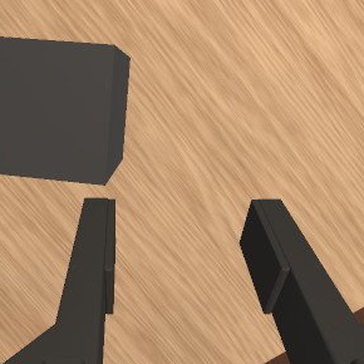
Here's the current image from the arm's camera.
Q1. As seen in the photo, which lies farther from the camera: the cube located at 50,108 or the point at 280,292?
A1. The cube located at 50,108.

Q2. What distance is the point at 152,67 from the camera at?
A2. 15.6 cm.

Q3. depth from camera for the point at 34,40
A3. 10.7 cm.

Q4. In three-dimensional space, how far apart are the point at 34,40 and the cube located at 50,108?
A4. 2.2 cm.

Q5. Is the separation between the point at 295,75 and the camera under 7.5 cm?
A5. No.

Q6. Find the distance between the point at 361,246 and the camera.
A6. 18.1 cm.

